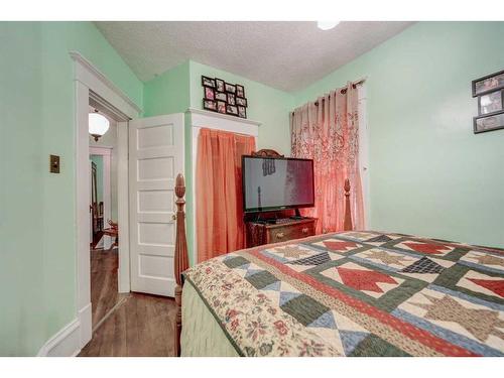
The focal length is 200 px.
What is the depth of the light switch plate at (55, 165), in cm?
133.3
